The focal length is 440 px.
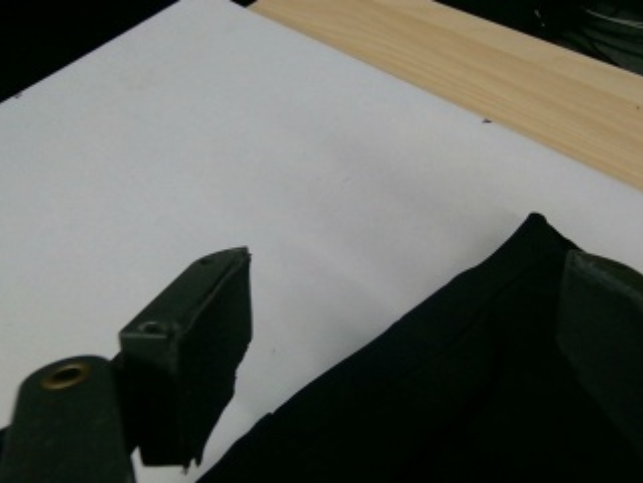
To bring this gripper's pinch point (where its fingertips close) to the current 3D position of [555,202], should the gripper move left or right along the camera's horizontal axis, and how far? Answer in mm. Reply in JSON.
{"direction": "right", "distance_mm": 68}

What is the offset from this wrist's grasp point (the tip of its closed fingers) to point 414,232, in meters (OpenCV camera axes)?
(0.015, -0.010, 0.046)

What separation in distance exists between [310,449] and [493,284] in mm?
72

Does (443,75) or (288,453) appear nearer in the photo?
(288,453)

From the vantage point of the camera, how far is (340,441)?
0.385ft

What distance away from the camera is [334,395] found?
0.412 feet

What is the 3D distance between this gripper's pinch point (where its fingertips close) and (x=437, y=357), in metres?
0.033

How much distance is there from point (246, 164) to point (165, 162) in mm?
37

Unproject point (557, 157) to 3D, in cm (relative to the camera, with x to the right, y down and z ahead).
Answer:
(9.4, -3.3, 16.5)

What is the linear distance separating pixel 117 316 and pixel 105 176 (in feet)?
0.236

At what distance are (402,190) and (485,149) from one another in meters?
0.039

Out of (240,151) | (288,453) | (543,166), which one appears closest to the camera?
(288,453)

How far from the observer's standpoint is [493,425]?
11.2 centimetres

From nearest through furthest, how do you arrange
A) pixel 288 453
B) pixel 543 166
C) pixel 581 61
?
1. pixel 288 453
2. pixel 543 166
3. pixel 581 61

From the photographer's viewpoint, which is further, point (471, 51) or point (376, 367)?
point (471, 51)

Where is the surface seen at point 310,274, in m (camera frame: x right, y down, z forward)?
(-0.003, 0.012, 0.155)

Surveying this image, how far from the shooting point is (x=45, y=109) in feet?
0.761

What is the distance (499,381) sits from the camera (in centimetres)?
11.8

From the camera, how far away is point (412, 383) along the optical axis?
0.396ft

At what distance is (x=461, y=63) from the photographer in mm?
239

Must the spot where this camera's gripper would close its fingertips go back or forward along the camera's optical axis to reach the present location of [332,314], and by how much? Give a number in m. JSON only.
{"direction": "forward", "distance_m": 0.033}

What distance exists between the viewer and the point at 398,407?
0.118m

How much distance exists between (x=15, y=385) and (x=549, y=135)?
0.235m

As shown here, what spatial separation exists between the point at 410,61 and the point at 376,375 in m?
0.190

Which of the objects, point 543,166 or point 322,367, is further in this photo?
point 543,166

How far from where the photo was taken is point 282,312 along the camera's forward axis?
148 mm

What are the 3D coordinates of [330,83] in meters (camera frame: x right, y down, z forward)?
(0.005, -0.076, 0.211)
